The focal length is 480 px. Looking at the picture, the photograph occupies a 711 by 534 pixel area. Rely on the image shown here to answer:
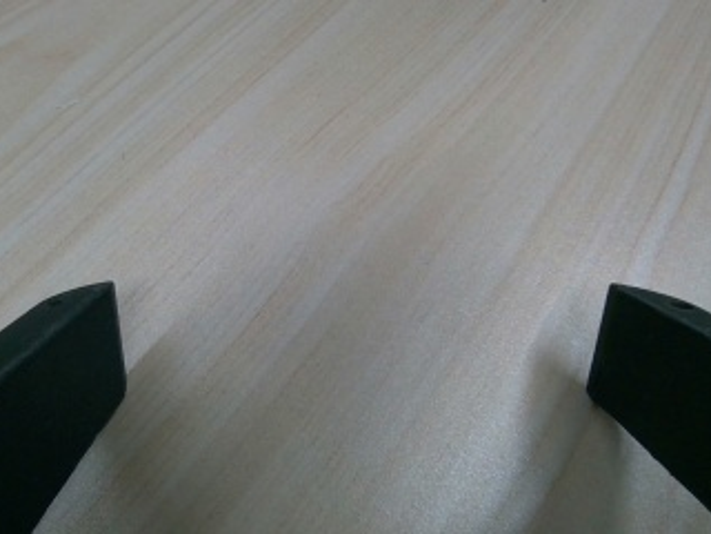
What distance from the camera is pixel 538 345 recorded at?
107 mm

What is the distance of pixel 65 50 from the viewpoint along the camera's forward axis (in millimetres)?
136

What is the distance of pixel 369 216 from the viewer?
0.388ft

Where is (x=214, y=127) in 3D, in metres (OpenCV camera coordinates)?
(-0.038, -0.037, 0.127)

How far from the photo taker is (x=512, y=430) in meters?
0.099

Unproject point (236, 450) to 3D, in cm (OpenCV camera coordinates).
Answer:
(-2.3, 3.6, 9.2)

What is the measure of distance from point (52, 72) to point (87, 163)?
0.037 m

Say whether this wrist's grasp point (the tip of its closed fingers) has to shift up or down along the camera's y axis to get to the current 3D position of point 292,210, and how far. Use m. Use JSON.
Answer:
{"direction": "up", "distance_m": 0.021}

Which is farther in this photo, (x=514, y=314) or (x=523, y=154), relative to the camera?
(x=523, y=154)

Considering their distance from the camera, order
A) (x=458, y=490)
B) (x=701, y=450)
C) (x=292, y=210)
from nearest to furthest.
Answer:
(x=701, y=450) < (x=458, y=490) < (x=292, y=210)

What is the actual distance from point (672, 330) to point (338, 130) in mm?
88

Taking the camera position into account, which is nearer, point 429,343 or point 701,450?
point 701,450

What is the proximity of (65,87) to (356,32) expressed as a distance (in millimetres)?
87

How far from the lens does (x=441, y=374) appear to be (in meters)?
0.103

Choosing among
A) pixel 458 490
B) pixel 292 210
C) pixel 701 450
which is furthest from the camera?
pixel 292 210

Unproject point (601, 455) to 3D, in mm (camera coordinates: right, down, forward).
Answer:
(48, 37, 98)

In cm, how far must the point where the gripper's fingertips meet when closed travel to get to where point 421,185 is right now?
3.4

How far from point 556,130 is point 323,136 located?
2.50 inches

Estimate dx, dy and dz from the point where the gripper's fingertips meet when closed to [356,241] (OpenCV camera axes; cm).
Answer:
(0.1, -1.4, 0.1)

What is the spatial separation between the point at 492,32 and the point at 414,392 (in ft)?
0.376

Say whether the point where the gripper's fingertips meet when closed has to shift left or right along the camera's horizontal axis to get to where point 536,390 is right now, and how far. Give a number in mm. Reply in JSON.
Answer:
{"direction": "right", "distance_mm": 38}

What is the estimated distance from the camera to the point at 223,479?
0.089m

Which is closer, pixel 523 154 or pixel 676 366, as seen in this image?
pixel 676 366

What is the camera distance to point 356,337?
104mm

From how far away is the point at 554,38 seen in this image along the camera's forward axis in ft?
0.502

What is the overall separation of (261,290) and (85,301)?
0.134ft

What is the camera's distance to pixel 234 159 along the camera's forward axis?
12.3 centimetres
